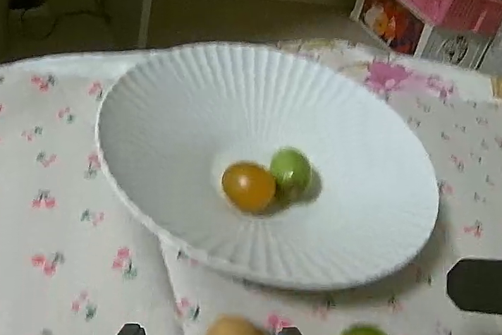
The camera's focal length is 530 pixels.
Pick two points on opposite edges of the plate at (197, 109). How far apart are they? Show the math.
Actual size ≈ 20.7 cm
Edge pixels: (99, 110), (435, 222)
Apparent size = √((435 - 99)² + (222 - 110)²) = 354 px
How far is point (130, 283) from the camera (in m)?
0.27
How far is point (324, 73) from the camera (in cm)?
37.8
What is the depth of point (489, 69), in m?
1.16
